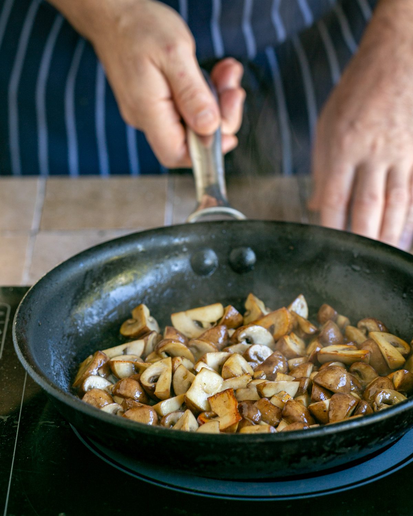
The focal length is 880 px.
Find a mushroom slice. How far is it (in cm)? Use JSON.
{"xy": [342, 354], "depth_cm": 51.8}
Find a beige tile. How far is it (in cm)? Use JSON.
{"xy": [104, 203], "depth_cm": 84.6}
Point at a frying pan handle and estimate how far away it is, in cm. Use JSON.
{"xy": [209, 174], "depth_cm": 64.1}
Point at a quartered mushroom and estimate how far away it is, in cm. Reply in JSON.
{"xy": [197, 319], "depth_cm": 58.3}
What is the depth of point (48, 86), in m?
0.85
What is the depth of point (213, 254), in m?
0.61
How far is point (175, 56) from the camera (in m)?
0.68
